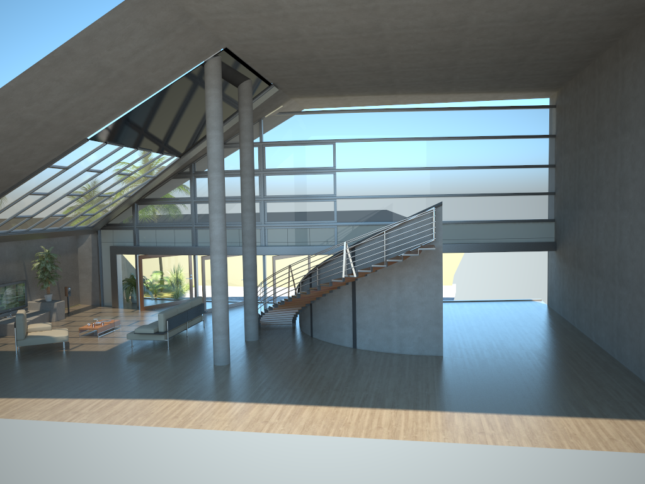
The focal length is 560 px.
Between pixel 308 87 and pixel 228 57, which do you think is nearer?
pixel 228 57

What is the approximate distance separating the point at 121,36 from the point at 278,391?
709 centimetres

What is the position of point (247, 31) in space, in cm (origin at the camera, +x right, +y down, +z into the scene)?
(-150, -424, 1123)

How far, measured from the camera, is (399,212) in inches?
727

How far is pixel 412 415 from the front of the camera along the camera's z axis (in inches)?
374

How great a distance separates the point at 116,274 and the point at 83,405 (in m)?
10.7

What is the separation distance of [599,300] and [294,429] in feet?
29.2

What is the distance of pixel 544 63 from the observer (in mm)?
14341

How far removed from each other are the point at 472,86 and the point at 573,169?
3863 millimetres

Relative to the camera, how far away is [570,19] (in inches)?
429

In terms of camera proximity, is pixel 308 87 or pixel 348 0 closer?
pixel 348 0

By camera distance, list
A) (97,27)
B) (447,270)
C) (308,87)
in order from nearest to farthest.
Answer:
(97,27) → (308,87) → (447,270)

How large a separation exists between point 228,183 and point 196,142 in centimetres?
221

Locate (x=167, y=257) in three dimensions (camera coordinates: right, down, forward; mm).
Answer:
(-5718, 568, 20572)

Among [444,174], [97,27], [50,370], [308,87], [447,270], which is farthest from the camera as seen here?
[447,270]

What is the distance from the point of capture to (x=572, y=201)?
1627 centimetres

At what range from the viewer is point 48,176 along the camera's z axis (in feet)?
45.2

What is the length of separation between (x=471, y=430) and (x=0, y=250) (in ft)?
50.1

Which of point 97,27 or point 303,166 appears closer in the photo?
point 97,27

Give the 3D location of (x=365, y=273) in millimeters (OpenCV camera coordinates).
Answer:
(991, 731, 12832)

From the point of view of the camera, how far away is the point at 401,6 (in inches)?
394

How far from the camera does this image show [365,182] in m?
18.4

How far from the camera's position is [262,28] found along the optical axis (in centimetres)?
1109
